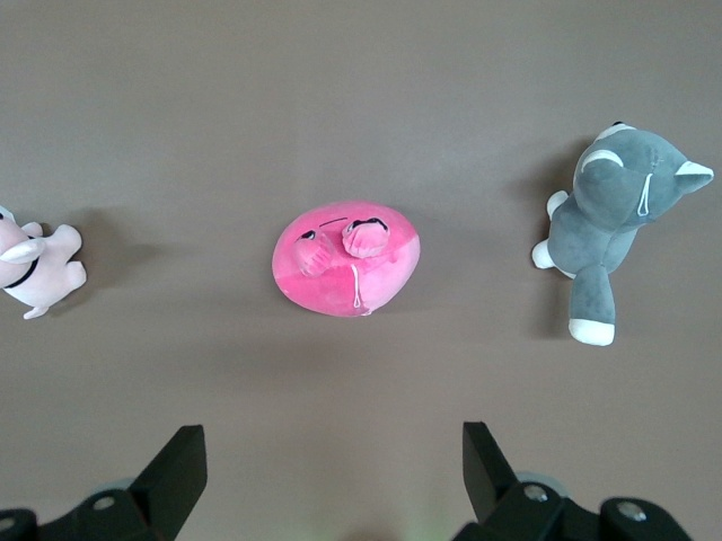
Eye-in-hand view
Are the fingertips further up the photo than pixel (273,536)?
yes
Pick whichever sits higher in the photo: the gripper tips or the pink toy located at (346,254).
the pink toy located at (346,254)
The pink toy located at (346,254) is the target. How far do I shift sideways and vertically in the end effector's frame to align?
5 mm left, then 42 mm up
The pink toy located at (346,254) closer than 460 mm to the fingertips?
yes
